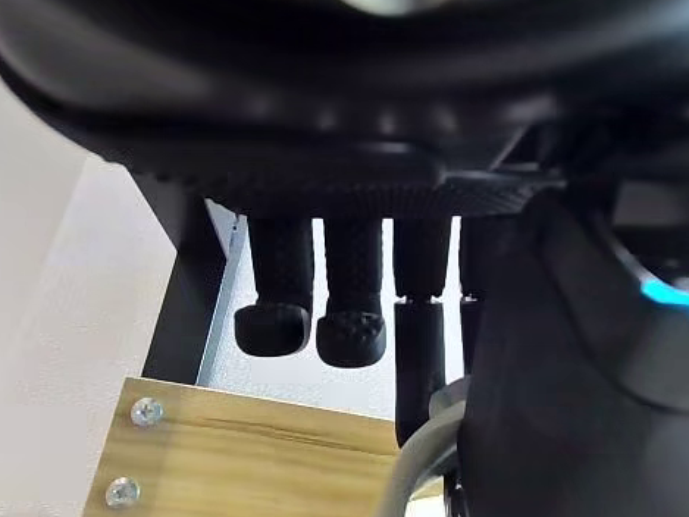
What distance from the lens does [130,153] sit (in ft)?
0.219

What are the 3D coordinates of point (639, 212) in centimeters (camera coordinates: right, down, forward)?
(3.4, -0.5, 4.8)

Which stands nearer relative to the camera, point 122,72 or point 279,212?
point 122,72

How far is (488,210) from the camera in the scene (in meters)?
0.075

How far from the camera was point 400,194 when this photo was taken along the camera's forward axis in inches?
2.82

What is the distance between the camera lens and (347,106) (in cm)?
5.4

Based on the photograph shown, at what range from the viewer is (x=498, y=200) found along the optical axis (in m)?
0.070

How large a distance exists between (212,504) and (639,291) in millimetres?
141

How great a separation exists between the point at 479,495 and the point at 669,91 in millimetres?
59

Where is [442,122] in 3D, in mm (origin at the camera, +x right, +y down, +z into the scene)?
(12, -16, 52)

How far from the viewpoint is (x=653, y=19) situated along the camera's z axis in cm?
4.4

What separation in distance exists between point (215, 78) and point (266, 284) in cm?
7.7

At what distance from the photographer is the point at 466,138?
5.4 centimetres

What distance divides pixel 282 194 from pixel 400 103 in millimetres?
29

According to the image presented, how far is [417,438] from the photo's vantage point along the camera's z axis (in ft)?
0.261

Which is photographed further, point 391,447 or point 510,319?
point 391,447

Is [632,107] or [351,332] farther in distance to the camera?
[351,332]

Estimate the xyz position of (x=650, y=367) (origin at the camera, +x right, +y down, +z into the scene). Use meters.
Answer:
(0.032, 0.011, 0.042)

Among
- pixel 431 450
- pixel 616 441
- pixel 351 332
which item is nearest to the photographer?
pixel 616 441

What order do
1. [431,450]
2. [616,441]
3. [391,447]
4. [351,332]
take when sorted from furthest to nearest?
[391,447] → [351,332] → [431,450] → [616,441]

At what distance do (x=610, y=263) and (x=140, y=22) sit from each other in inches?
2.15

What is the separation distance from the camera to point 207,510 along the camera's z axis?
0.135 meters
